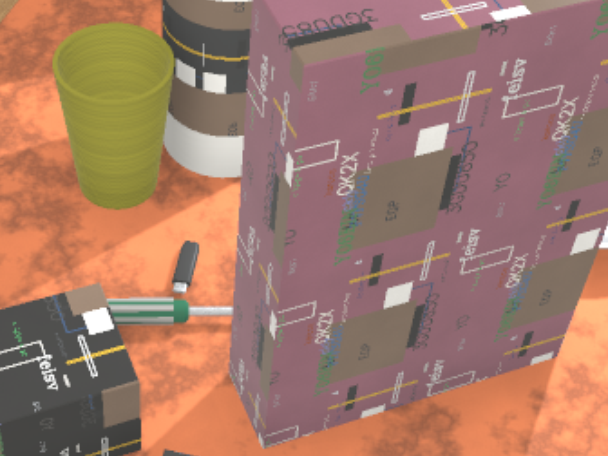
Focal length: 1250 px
Prompt: Give me the range from the camera to the box seen at (438, 161). I need it in mm.
Response: 595 mm.

Prompt: What distance is there between the cup seen at (114, 127) and the box seen at (438, 161), in mm?
Response: 256 mm.

Prompt: quick check: pixel (426, 295) or pixel (53, 138) closer to cam?
Response: Pixel (426, 295).

